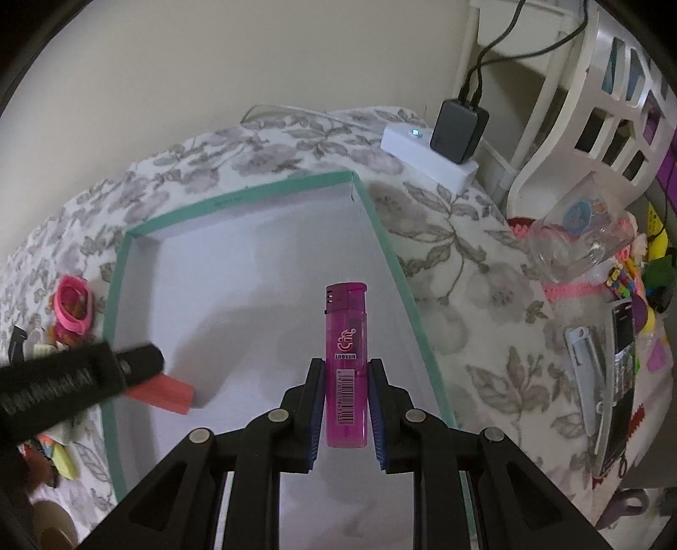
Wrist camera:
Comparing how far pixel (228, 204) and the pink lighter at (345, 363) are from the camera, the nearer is the pink lighter at (345, 363).
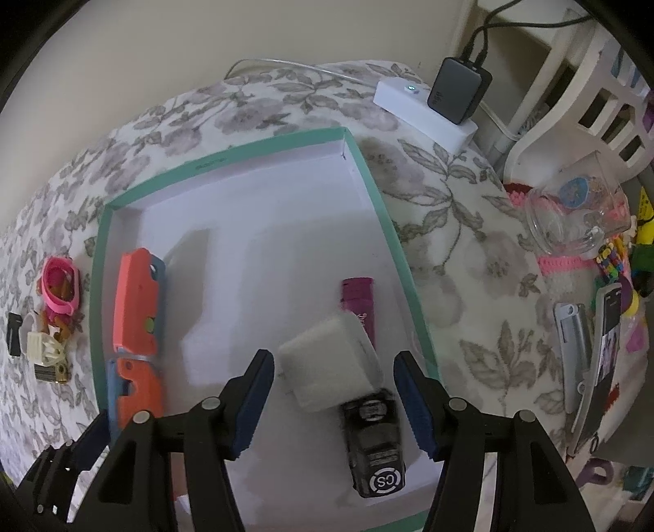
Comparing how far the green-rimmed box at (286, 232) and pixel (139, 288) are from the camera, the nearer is pixel (139, 288).
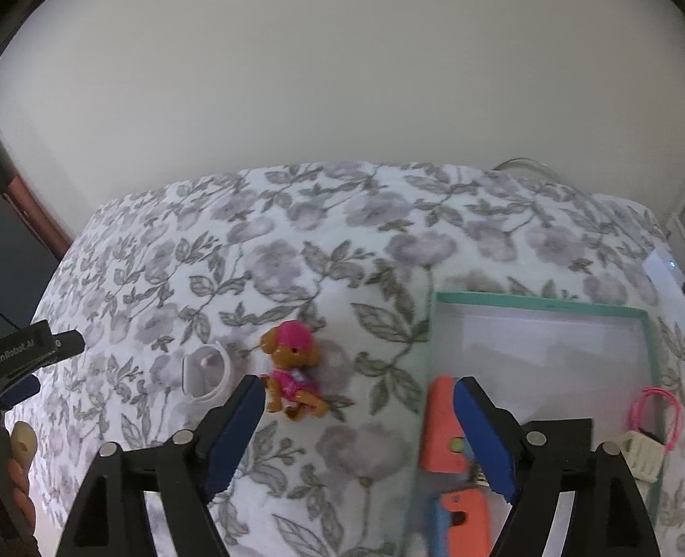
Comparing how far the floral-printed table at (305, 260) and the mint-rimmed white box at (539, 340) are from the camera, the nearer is the mint-rimmed white box.
